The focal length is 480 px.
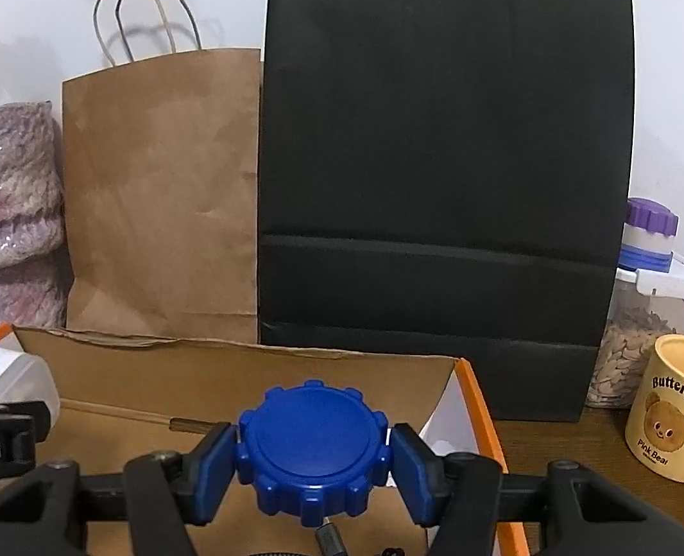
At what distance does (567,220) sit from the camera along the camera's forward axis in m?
0.297

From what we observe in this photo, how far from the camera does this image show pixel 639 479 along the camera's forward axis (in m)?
0.268

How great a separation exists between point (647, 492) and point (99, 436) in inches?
15.25

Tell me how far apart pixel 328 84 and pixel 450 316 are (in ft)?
0.581

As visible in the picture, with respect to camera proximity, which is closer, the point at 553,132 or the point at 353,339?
the point at 553,132

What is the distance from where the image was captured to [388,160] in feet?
0.995

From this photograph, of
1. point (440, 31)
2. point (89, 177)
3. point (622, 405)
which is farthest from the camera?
point (89, 177)

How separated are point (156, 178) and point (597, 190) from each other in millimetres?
333

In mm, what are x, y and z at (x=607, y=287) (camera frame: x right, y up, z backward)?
(191, -3, -305)

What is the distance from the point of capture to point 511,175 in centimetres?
29.5

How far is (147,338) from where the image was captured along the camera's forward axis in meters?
0.299

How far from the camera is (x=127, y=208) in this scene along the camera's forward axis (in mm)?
376

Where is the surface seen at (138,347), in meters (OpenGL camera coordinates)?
(-0.136, -0.045, -0.298)

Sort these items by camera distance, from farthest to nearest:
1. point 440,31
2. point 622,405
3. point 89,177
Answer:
point 89,177 → point 622,405 → point 440,31

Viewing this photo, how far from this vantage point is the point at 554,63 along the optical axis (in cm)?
26.8

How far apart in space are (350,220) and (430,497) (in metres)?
0.239

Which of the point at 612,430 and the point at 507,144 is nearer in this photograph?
the point at 507,144

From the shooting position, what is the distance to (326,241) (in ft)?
1.054

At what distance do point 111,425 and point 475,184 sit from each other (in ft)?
0.996

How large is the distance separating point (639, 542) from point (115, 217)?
419mm

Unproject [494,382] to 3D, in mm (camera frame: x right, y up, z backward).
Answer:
(114, -76, -338)

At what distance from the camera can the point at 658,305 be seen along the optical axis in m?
0.311

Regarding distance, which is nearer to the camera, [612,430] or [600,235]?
[600,235]
